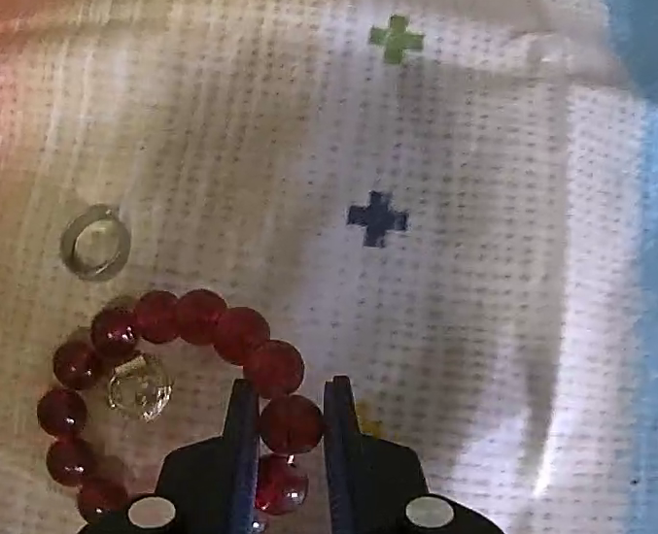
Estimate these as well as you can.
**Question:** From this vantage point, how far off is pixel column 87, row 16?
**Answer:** Around 17.0 centimetres.

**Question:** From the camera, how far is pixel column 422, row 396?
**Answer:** Estimated at 14.7 centimetres.

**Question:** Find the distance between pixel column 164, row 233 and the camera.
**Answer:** That's 15.8 centimetres.

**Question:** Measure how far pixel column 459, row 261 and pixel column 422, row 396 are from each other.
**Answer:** Around 3.7 centimetres, point to point.

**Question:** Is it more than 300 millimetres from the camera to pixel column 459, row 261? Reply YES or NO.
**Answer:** NO

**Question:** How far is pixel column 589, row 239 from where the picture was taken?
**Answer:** Pixel column 589, row 239 sits about 16.1 centimetres away.

